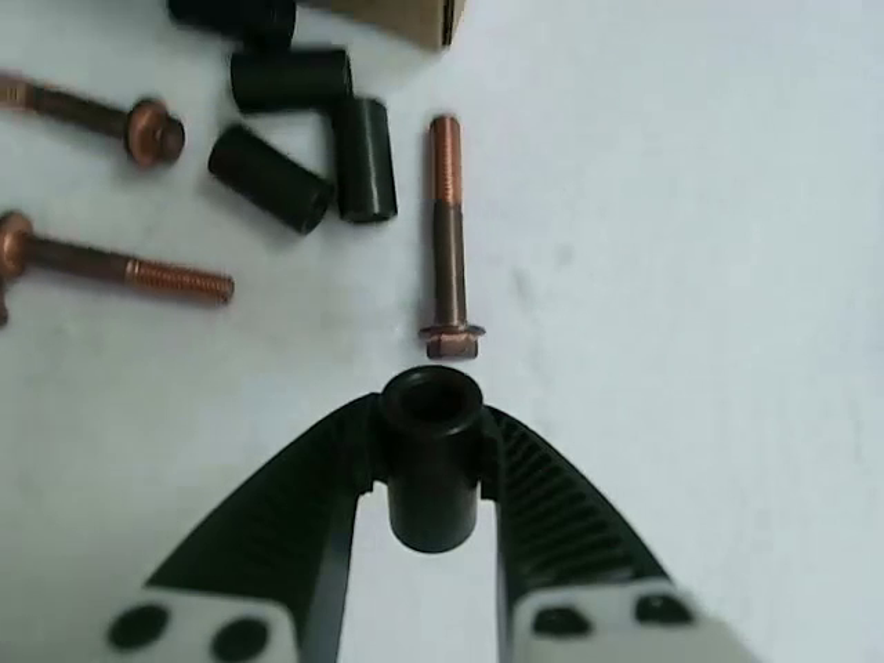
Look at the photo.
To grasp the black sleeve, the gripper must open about 20 millimetres.
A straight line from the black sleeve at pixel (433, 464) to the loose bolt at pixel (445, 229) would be 94 millimetres long.
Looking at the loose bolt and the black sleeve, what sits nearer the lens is the black sleeve.
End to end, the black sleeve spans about 39 millimetres.
